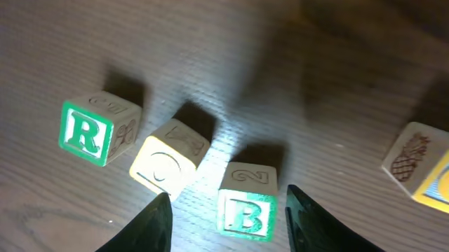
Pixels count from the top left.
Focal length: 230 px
L/R offset from the jaws to the green-faced cube at <100, 119>: left 6 centimeters
the yellow-faced cube at <415, 164> left or right of hand: right
gripper-frame vertical shift to the yellow-faced cube at <415, 164>: up 1 centimeter
the green-faced cube at <100, 119> depth along approach from fingertips: 3 centimeters
Image-frame vertical shift to point the fingers at the green-faced cube at <100, 119>: up
